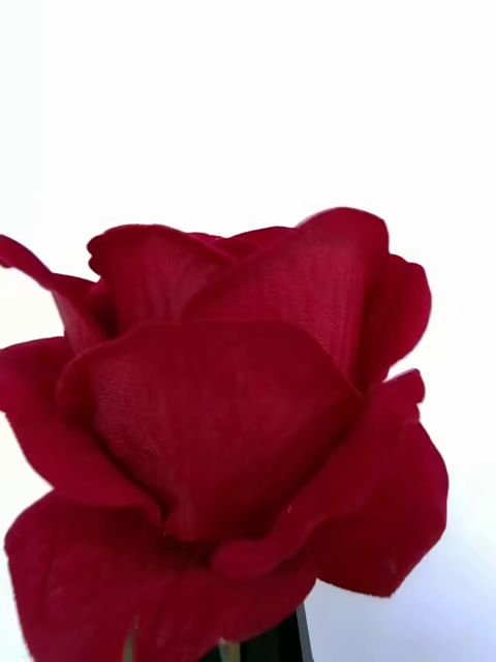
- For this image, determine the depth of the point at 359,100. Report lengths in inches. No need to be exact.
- 9 in
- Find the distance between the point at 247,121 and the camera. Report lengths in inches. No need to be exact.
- 9 in
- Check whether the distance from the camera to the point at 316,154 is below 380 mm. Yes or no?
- yes
